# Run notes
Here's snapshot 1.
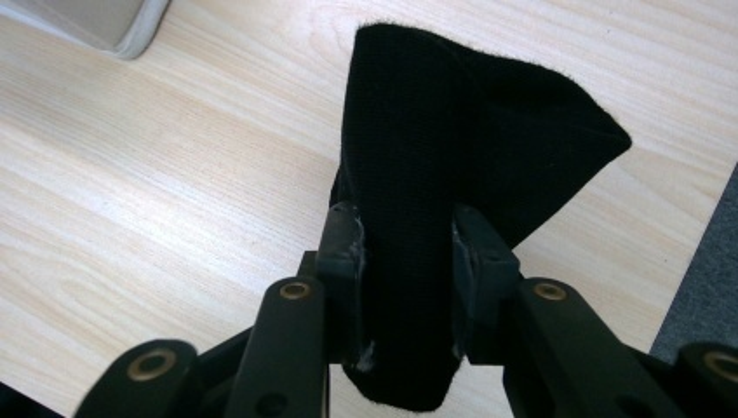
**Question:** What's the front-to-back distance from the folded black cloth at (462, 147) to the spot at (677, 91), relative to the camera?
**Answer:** How much farther the spot at (677, 91) is than the folded black cloth at (462, 147) from the camera: 8.8 cm.

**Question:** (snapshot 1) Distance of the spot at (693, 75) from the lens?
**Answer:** From the lens, the spot at (693, 75) is about 18.4 cm away.

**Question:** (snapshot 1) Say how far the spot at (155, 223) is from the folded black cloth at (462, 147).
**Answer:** Taking depth into account, the spot at (155, 223) and the folded black cloth at (462, 147) are 17.9 cm apart.

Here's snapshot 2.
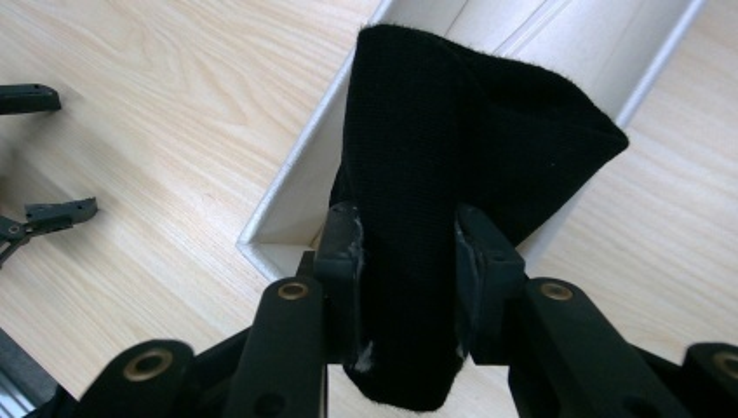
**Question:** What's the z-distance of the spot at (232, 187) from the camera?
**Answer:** In camera coordinates, the spot at (232, 187) has a depth of 27.1 cm.

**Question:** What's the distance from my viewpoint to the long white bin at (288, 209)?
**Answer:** The distance from the camera to the long white bin at (288, 209) is 17.5 cm.

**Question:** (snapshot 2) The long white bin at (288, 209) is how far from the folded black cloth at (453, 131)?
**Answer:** The folded black cloth at (453, 131) and the long white bin at (288, 209) sit about 10.5 cm from each other.

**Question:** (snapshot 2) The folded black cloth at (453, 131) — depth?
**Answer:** The range from the camera to the folded black cloth at (453, 131) is 8.9 cm.

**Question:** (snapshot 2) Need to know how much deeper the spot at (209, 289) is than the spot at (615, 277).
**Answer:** Relative to the spot at (615, 277), the spot at (209, 289) is further back by 4.2 cm.

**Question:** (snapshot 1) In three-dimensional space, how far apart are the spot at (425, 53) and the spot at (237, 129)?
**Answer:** Straight-line distance, the spot at (425, 53) to the spot at (237, 129): 14.4 cm.

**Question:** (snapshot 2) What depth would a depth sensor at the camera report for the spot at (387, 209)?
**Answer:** The spot at (387, 209) sits 8.9 cm from the camera.

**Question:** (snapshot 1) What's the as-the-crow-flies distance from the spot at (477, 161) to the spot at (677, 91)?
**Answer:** Going straight from the spot at (477, 161) to the spot at (677, 91) covers 15.2 cm.

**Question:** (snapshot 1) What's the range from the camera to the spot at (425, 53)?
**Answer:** The spot at (425, 53) lies at roughly 8.6 cm from the camera.

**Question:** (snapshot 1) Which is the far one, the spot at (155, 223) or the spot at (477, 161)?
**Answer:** Looking at the spot at (155, 223) and the spot at (477, 161), the one further back is the spot at (155, 223).

